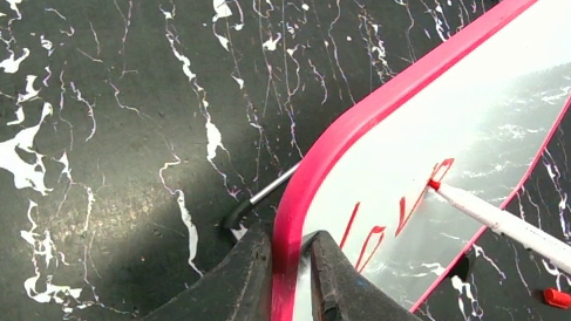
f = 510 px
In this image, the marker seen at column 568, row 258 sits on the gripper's right.
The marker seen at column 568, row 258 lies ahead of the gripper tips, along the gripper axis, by 0.025 m.
